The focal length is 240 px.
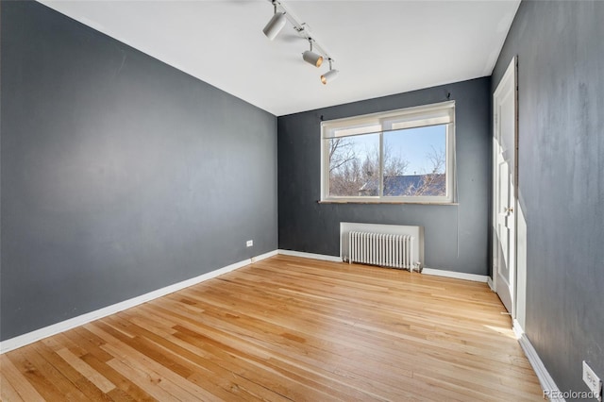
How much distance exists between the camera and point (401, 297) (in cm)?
268

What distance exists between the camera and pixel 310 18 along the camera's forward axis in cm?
212

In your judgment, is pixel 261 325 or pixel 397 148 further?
pixel 397 148

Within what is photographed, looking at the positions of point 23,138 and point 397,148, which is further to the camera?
point 397,148

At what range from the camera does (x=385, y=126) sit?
12.7 feet

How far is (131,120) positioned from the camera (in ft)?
8.32

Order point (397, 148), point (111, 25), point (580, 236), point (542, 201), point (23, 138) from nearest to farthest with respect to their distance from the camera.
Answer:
point (580, 236) → point (542, 201) → point (23, 138) → point (111, 25) → point (397, 148)

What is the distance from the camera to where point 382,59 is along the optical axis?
277cm

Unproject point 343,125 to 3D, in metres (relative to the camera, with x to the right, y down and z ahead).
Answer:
(0.73, -1.31, 4.23)

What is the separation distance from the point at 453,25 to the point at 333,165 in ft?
8.26

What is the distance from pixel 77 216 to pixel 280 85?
2.77 meters

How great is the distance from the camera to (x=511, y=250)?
2.17 metres

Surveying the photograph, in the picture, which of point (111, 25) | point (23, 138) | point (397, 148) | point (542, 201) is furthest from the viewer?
point (397, 148)

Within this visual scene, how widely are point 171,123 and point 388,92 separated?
10.0ft

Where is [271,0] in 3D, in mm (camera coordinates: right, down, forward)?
(-241, -1577, 1899)

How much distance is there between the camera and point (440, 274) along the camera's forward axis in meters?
3.44

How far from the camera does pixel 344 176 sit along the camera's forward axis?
4285 millimetres

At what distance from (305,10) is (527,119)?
1.92 meters

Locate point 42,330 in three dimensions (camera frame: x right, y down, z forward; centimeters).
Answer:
(-208, 104, 194)

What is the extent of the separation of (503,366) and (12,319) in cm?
350

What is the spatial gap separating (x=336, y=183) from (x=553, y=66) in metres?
3.13

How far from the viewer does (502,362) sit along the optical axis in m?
1.62

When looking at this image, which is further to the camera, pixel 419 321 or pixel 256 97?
pixel 256 97
